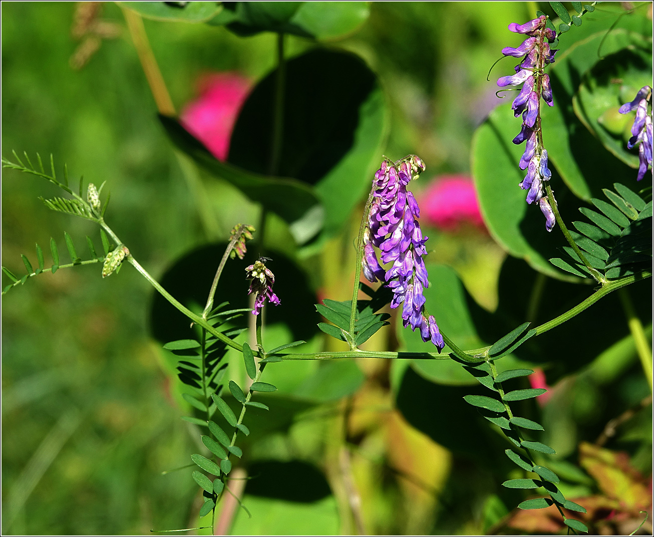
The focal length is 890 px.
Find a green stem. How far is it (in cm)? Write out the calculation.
Position in the image: (359, 267)
Edge pixels: (350, 347), (373, 188)
Apparent span = √((373 − 350)² + (347 − 188)²) = 161 px
True span ≈ 5.5 cm
Depth = focal length × true span ÷ apparent span = 890 × 5.5 ÷ 161 = 30.4 cm
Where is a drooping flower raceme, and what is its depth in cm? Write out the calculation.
Position in the image: (532, 105)
Edge pixels: (530, 21), (548, 229)
Apparent span = √((548 − 530)² + (229 − 21)²) = 209 px
True span ≈ 6.9 cm
Depth = focal length × true span ÷ apparent span = 890 × 6.9 ÷ 209 = 29.4 cm
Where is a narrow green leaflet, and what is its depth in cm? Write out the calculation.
Position in the image: (484, 403)
Edge pixels: (463, 397), (506, 409)
Apparent span = √((506 − 463)² + (409 − 397)²) = 45 px
True span ≈ 1.6 cm
Depth = focal length × true span ÷ apparent span = 890 × 1.6 ÷ 45 = 31.6 cm
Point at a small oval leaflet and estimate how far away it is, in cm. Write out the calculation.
Position in the image: (524, 393)
Edge pixels: (503, 397), (547, 390)
Apparent span = √((547 − 503)² + (397 − 390)²) = 45 px
True span ≈ 1.6 cm
Depth = focal length × true span ÷ apparent span = 890 × 1.6 ÷ 45 = 31.6 cm
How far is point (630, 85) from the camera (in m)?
0.383
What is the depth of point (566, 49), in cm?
40.0
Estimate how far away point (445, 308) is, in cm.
42.8
